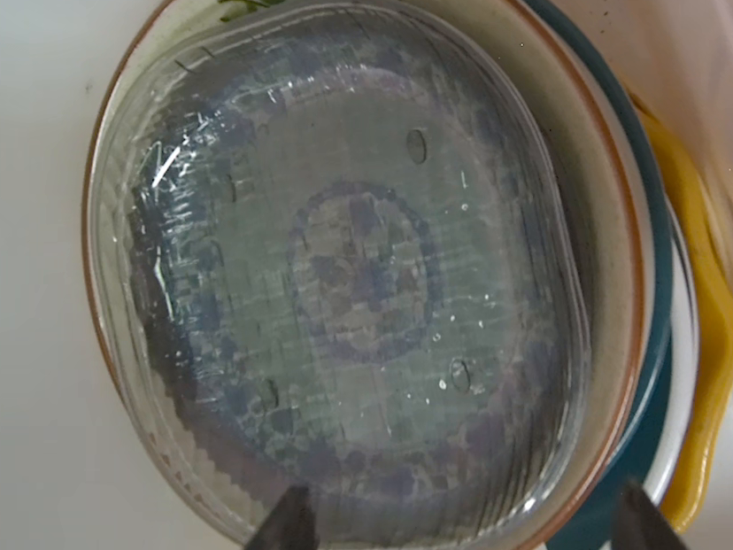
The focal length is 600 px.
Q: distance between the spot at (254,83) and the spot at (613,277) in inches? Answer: 4.7
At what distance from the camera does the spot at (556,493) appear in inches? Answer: 6.6
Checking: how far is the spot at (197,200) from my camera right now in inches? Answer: 8.1
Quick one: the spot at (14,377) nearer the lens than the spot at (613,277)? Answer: No
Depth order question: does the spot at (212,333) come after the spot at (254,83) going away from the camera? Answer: Yes
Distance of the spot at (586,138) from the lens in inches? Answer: 5.4
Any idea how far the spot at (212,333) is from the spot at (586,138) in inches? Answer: 5.5
